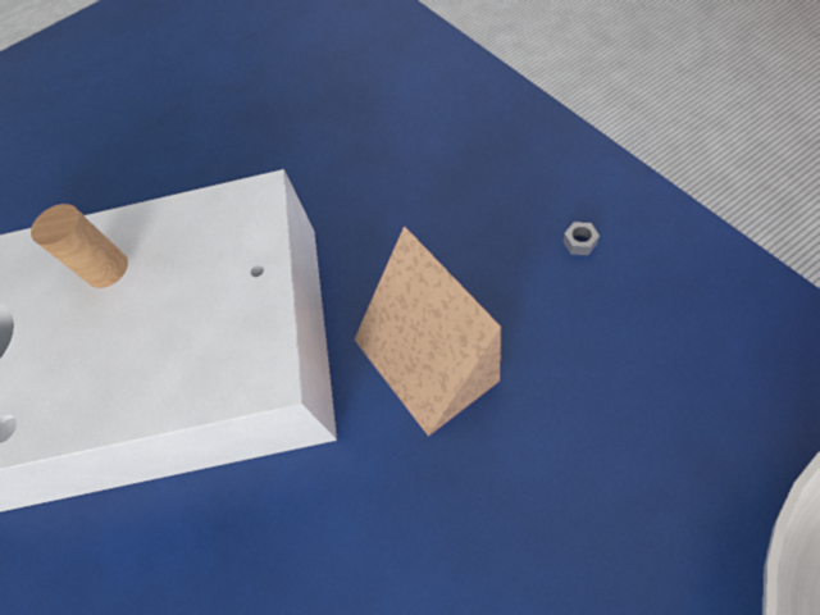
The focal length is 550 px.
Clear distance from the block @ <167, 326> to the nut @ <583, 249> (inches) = 5.6
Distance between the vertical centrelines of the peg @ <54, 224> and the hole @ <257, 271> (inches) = 3.2
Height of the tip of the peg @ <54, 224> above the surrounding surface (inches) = 1.5
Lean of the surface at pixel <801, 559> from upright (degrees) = 49
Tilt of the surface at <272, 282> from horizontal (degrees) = 0
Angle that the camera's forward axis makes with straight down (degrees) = 29
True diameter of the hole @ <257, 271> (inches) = 0.3
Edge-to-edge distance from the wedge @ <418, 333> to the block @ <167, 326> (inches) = 0.6
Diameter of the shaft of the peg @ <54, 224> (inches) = 0.9
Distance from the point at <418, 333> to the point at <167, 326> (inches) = 4.6
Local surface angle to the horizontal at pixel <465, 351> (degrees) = 54
